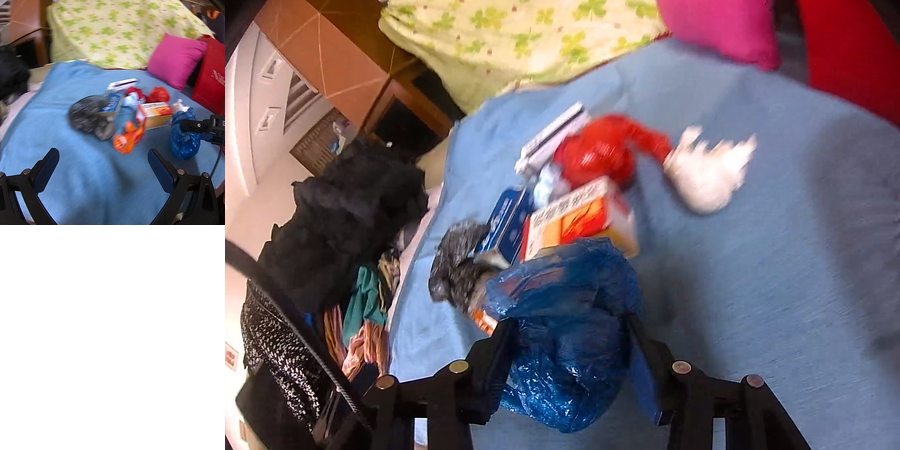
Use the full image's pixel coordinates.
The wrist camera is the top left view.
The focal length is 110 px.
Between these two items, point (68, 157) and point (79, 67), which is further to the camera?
point (79, 67)

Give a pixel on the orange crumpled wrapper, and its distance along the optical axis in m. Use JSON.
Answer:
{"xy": [127, 138], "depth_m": 0.205}

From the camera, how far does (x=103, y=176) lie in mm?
163

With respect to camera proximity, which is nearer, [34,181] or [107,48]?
[34,181]

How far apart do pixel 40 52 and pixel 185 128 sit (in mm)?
1056

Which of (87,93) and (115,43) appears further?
(115,43)

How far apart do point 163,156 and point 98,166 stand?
137mm

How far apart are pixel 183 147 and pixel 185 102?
341mm

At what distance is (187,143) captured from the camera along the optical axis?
0.134m

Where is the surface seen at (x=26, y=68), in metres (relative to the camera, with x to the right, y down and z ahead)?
(-0.547, -0.304, 0.481)

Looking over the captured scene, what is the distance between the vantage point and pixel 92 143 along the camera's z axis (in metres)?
0.221

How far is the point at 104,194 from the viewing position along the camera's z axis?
141 millimetres

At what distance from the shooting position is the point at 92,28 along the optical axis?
2.407 feet

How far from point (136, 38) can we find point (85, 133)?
0.993 m

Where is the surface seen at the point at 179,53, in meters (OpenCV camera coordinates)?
(0.376, -0.327, 0.429)

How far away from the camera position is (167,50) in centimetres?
50.5

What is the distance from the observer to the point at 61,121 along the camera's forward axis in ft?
0.889

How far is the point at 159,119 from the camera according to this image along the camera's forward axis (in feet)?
0.776
